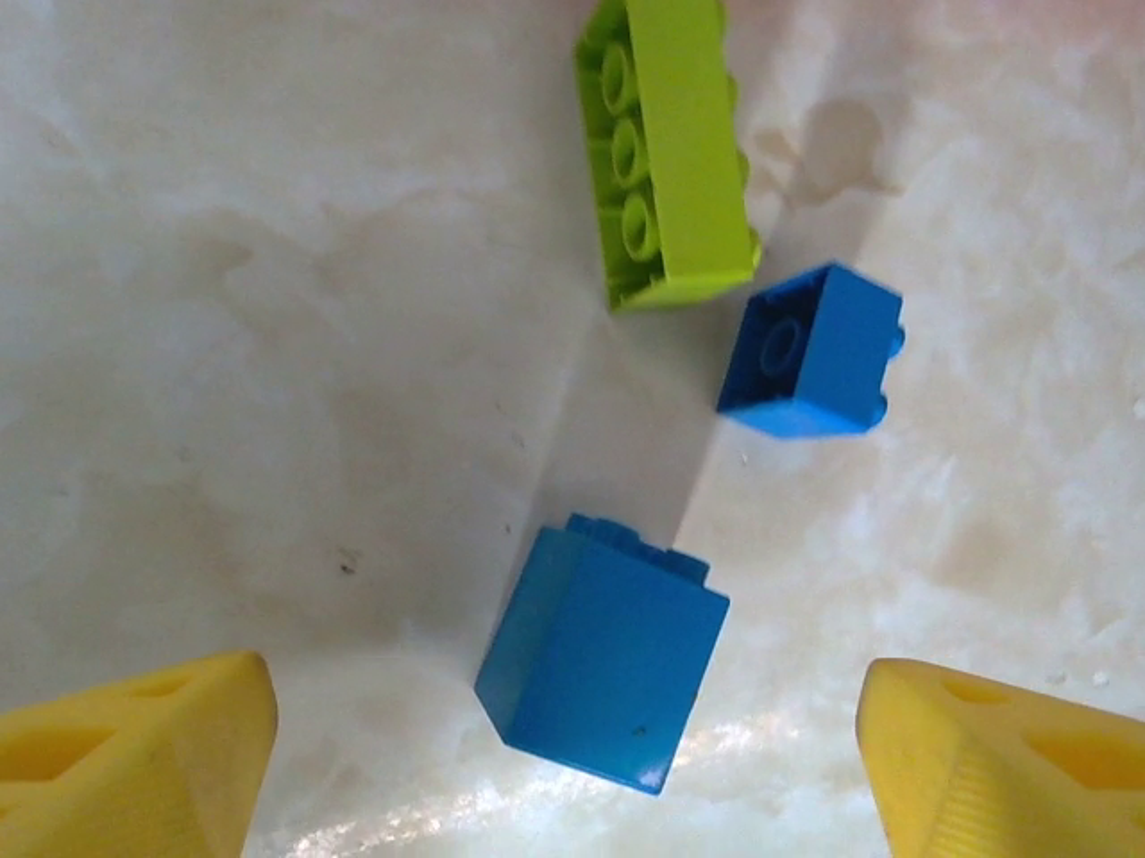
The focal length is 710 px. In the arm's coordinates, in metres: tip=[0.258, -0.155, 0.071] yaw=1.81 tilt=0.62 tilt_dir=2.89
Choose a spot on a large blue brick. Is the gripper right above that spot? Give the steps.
Large blue brick: at (603, 653)
Going straight down, the gripper lands at: (476, 617)
Gap right in the image ≈ 0.017 m
Gap up in the image ≈ -0.002 m
Image right, in the arm's axes = (cos(yaw), sin(yaw)) = (cos(1.81), sin(1.81)) = (-0.237, 0.972)
Image up, in the arm's axes = (-sin(yaw), cos(yaw)) = (-0.972, -0.237)
Move = gap right * image right + gap up * image up = 0.017 * (-0.237, 0.972) + (-0.002) * (-0.972, -0.237) = (-0.002, 0.017) m
Target = tip + move = (0.258, -0.155) + (-0.002, 0.017) = (0.256, -0.138) m
Distance to move = sqrt((-0.002)^2 + 0.017^2) = 0.017 m
Lined up (within 0.02 m)? 0.017 < 0.02, so yes
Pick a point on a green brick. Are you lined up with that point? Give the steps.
Green brick: at (666, 151)
Going straight down, the gripper lands at: (476, 617)
Gap right in the image ≈ 0.028 m
Gap up in the image ≈ 0.091 m
Image right, in the arm's axes = (cos(yaw), sin(yaw)) = (cos(1.81), sin(1.81)) = (-0.237, 0.972)
Image up, in the arm's axes = (-sin(yaw), cos(yaw)) = (-0.972, -0.237)
Move = gap right * image right + gap up * image up = 0.028 * (-0.237, 0.972) + 0.091 * (-0.972, -0.237) = (-0.095, 0.006) m
Target = tip + move = (0.258, -0.155) + (-0.095, 0.006) = (0.163, -0.149) m
Distance to move = sqrt((-0.095)^2 + 0.006^2) = 0.095 m
Lined up (within 0.02 m)? 0.095 >= 0.02, so no
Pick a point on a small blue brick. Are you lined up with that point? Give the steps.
Small blue brick: at (809, 351)
Going straight down, the gripper lands at: (476, 617)
Gap right in the image ≈ 0.060 m
Gap up in the image ≈ 0.054 m
Image right, in the arm's axes = (cos(yaw), sin(yaw)) = (cos(1.81), sin(1.81)) = (-0.237, 0.972)
Image up, in the arm's axes = (-sin(yaw), cos(yaw)) = (-0.972, -0.237)
Move = gap right * image right + gap up * image up = 0.060 * (-0.237, 0.972) + 0.054 * (-0.972, -0.237) = (-0.067, 0.046) m
Target = tip + move = (0.258, -0.155) + (-0.067, 0.046) = (0.191, -0.109) m
Distance to move = sqrt((-0.067)^2 + 0.046^2) = 0.081 m
Lined up (within 0.02 m)? 0.081 >= 0.02, so no
